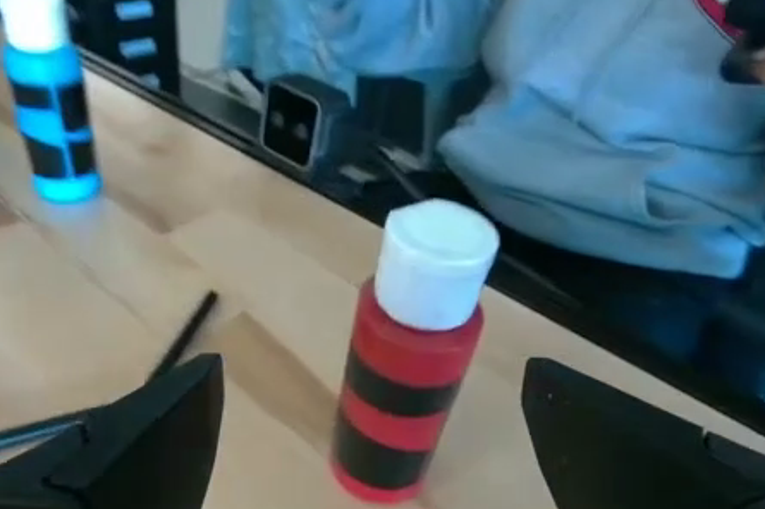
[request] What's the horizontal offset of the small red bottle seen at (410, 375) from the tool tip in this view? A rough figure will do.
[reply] 11 mm right
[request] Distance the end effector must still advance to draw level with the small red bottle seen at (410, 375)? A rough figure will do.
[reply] 33 mm
